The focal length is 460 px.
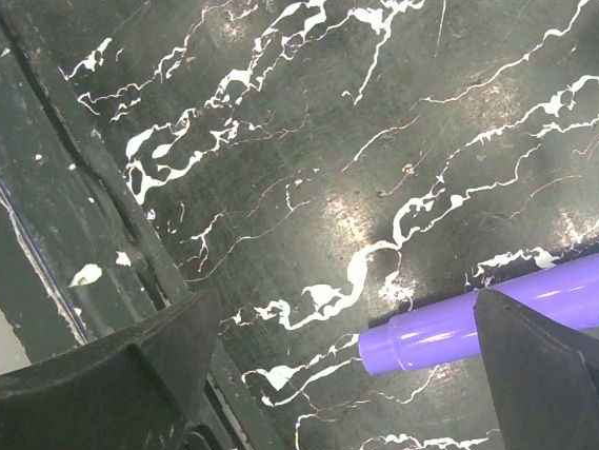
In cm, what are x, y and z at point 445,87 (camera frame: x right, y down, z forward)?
(8.0, -7.4, 24.3)

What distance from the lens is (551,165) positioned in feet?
0.744

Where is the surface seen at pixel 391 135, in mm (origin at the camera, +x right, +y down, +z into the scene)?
(52, -50, 256)

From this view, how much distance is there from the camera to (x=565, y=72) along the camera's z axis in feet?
0.726

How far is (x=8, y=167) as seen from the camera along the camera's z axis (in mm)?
357

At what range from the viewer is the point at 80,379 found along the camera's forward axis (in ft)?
0.262

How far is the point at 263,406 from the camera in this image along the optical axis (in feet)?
0.979

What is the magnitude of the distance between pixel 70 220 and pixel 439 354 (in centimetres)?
27.0

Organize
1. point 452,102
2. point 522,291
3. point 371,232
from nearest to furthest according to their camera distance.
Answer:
1. point 522,291
2. point 452,102
3. point 371,232

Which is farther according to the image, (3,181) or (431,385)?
(3,181)

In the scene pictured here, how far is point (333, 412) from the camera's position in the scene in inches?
11.06

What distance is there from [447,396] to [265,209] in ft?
0.512

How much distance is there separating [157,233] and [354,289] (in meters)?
0.138

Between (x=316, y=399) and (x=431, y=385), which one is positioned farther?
(x=316, y=399)

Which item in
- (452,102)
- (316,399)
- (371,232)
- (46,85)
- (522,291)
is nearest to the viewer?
(522,291)

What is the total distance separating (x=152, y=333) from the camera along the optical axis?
10.6 cm

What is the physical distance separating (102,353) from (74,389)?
1.8cm

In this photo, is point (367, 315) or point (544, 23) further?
point (367, 315)

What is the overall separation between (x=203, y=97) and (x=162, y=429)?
22.8 centimetres

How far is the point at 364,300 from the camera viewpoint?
0.880ft

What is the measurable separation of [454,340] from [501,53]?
152 mm

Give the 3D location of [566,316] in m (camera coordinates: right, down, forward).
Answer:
(0.125, 0.043, 0.199)

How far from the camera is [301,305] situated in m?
0.283
